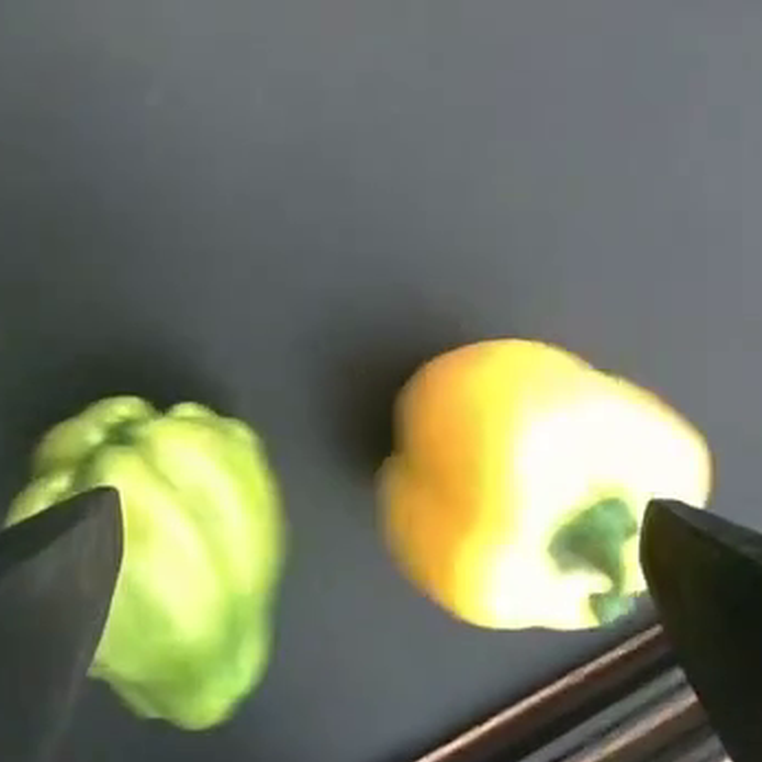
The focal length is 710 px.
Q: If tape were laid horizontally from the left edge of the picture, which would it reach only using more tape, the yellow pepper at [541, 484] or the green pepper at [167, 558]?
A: the yellow pepper
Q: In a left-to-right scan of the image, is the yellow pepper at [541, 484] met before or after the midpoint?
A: after
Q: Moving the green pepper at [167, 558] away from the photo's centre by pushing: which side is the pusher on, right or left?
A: right
